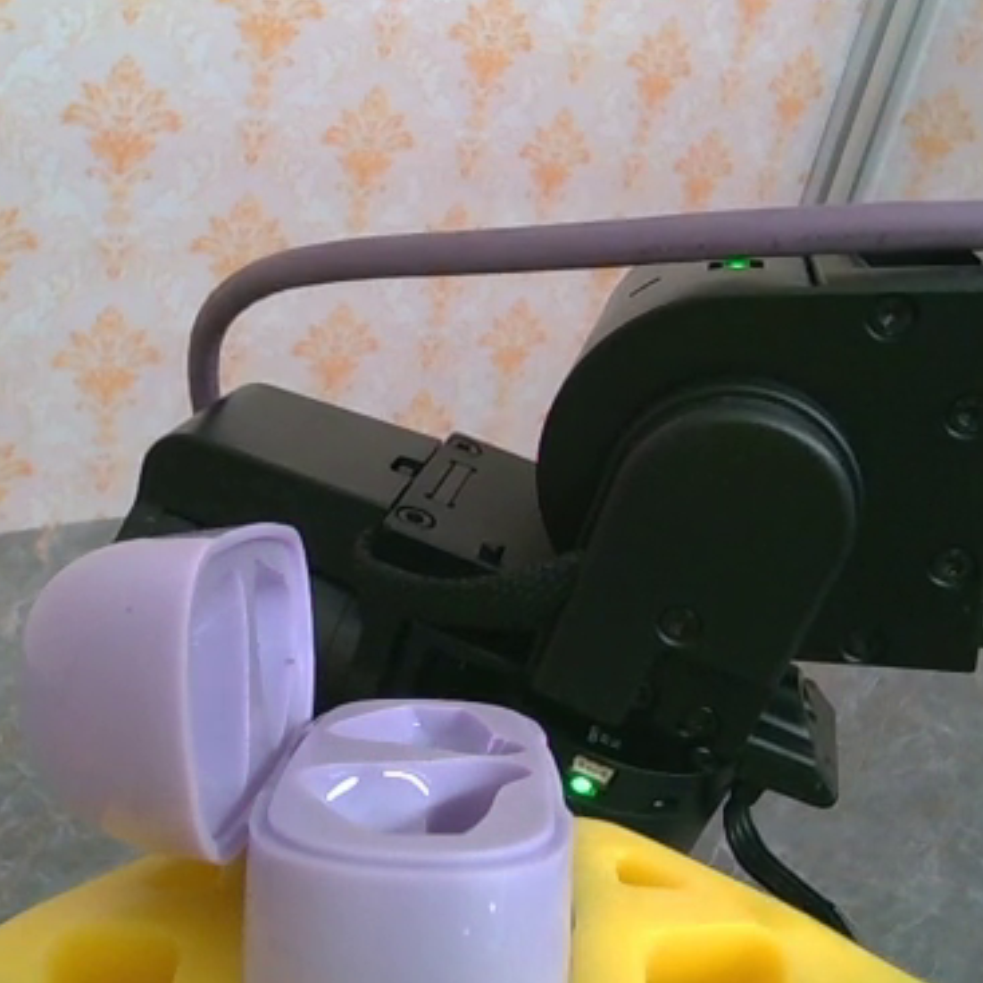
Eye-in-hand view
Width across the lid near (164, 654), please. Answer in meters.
Probably around 0.020 m.

